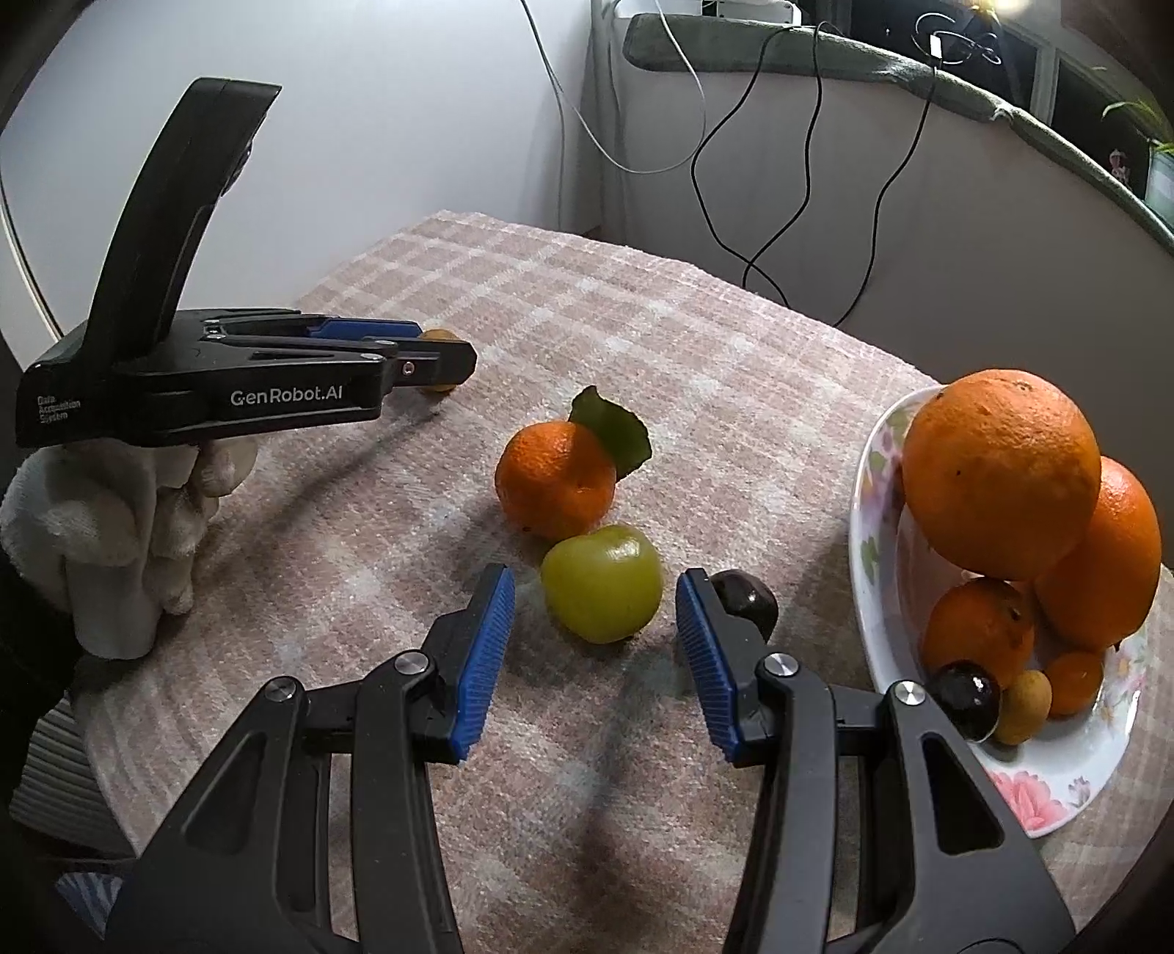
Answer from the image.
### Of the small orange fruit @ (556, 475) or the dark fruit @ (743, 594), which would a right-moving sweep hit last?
the dark fruit

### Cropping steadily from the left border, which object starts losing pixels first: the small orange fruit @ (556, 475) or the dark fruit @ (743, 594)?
the small orange fruit

